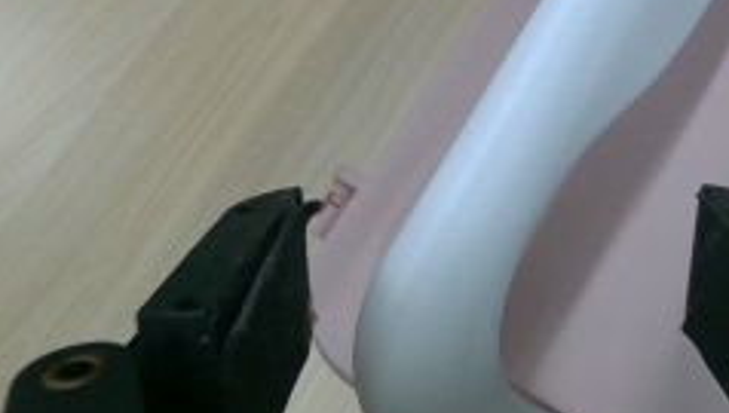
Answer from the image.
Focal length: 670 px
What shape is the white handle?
Long, rounded and curved

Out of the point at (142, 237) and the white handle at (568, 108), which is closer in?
white handle at (568, 108)

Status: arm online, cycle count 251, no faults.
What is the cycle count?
251 cycles

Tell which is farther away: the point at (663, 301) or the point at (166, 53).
point at (166, 53)

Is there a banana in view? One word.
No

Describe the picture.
A smooth white handle on a pale pink object sits between black gripper fingers, above a light wood-grain surface.

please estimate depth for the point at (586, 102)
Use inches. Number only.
4.0

